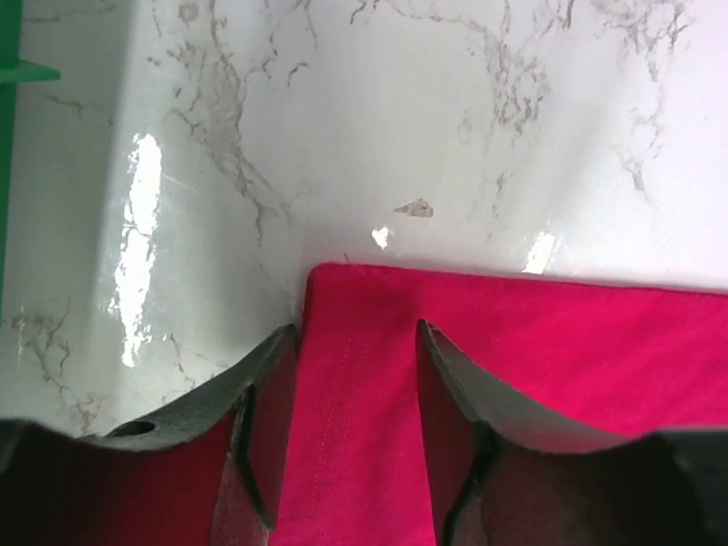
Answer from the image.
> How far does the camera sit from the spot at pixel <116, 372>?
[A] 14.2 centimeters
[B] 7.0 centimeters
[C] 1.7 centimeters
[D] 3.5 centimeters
A
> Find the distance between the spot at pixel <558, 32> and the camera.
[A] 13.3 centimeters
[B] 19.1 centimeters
A
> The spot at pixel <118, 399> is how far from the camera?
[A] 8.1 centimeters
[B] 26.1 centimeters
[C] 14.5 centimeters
C
